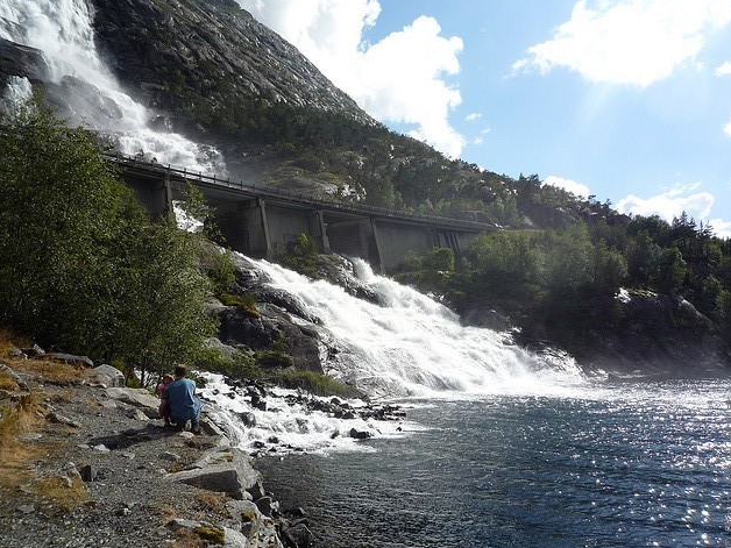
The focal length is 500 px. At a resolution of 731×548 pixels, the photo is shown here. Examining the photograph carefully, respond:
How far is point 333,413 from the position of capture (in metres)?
27.3

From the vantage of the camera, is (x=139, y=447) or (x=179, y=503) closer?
(x=179, y=503)

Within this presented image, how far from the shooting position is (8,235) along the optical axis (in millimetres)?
18075

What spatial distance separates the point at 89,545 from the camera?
6309 millimetres

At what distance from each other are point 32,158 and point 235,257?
102 feet

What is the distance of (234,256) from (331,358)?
17499mm

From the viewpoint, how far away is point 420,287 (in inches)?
2915

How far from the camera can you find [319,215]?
71194 millimetres

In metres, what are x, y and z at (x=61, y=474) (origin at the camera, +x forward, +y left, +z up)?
(8.29, 5.04, -3.31)

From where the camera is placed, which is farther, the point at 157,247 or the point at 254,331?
the point at 254,331

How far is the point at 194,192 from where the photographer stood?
2509 cm

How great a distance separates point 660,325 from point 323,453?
217 feet

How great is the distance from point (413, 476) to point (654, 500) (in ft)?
24.7

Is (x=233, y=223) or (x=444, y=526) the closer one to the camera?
(x=444, y=526)

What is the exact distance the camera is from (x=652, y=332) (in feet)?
226

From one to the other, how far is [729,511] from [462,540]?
810 cm

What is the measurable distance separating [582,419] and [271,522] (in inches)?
912

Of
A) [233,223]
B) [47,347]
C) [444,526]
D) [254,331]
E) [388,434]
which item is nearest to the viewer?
[444,526]

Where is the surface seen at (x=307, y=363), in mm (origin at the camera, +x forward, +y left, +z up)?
(36923, 4255, -6620)

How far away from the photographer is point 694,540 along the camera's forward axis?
12488 millimetres

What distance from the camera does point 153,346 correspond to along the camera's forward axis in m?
20.1

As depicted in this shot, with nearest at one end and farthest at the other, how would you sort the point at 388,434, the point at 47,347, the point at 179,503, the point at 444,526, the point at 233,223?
the point at 179,503, the point at 444,526, the point at 47,347, the point at 388,434, the point at 233,223

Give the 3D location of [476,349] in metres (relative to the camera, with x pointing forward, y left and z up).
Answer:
(52.54, -11.69, -7.96)
